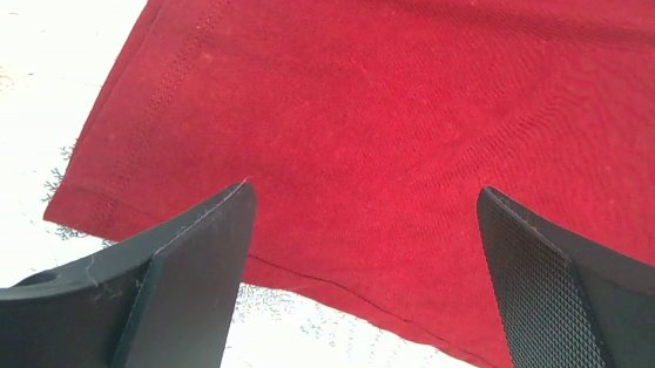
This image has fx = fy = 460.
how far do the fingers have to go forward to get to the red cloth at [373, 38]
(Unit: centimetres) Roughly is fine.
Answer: 12 cm
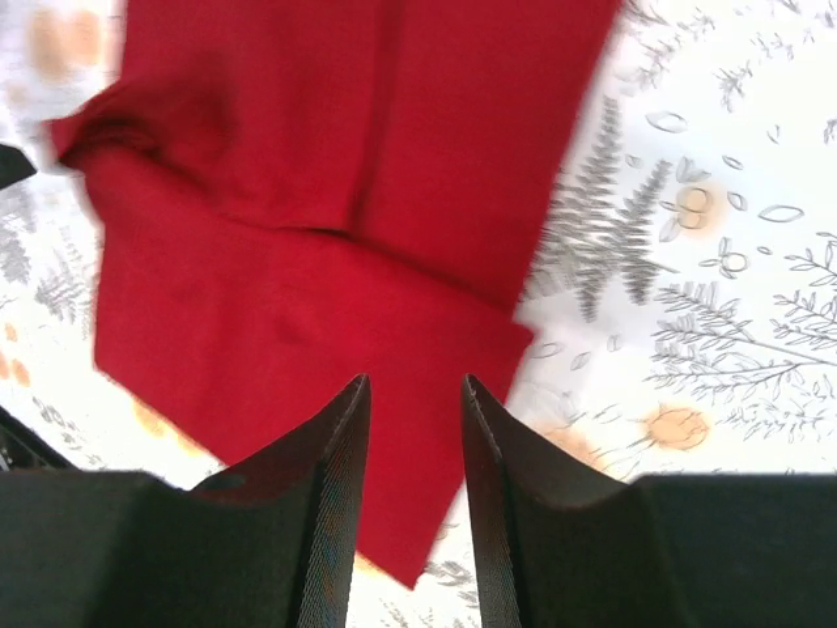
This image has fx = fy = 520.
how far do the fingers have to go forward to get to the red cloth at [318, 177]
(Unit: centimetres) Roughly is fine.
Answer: 11 cm
